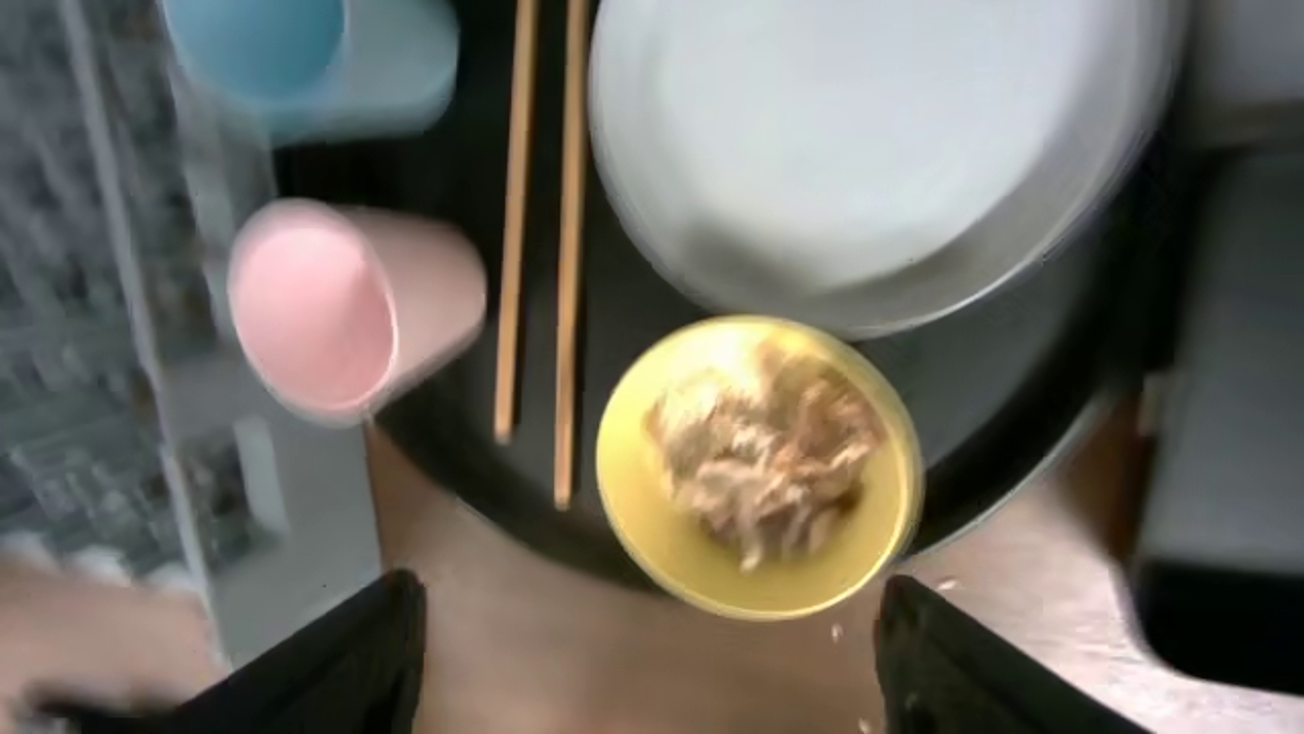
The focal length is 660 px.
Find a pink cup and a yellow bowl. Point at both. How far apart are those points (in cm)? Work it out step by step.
Pink cup: pixel (355, 284), depth ≈ 25.7 cm
Yellow bowl: pixel (785, 590), depth ≈ 25.0 cm
Difference across the image ≈ 20.3 cm
Depth difference = 25.7 − 25.0 = 0.7 cm
Straight-line distance = √(difference across the image² + depth difference²) = √(20.3² + 0.7²) = 20.3 cm
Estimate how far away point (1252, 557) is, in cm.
24.7
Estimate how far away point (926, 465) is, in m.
0.268
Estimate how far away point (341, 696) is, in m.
0.071
